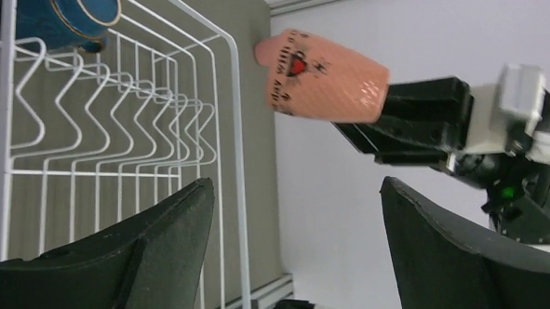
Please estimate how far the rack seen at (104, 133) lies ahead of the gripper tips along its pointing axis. Around 18.2 cm to go.
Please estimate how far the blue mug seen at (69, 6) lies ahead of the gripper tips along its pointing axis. Around 18.8 cm to go.
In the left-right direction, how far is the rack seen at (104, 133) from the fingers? That's 21.5 cm to the left.
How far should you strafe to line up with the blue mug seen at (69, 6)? Around 18.6 cm to the left.
